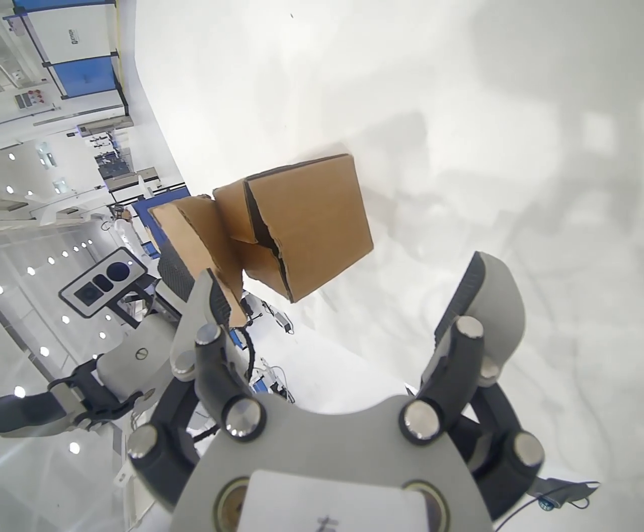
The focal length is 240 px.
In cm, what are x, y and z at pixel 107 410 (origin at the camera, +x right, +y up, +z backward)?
(-15.2, -10.3, -14.8)

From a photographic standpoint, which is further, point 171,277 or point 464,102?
point 171,277

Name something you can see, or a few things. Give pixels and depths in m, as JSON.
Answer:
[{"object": "carton", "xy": [313, 226], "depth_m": 0.160}]

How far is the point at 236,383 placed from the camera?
6.9cm

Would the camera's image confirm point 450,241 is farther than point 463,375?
Yes

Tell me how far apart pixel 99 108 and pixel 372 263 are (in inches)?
257.65

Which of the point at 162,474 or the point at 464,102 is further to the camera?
the point at 464,102

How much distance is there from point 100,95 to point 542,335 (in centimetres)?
672.7

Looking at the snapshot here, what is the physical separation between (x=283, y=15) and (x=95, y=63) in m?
6.14

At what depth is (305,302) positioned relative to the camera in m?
0.34

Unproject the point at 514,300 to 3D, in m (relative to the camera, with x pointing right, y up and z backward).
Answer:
(0.061, -0.014, -0.080)

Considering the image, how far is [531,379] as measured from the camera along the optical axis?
5.67 inches

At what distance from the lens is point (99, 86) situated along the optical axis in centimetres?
395.7

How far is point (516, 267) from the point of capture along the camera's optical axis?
0.12 meters

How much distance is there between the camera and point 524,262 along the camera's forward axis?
0.12 meters

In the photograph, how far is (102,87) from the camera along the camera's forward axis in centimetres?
399.2

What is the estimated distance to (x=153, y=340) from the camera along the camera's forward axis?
0.583 ft

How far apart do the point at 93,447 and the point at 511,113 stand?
669.6 cm
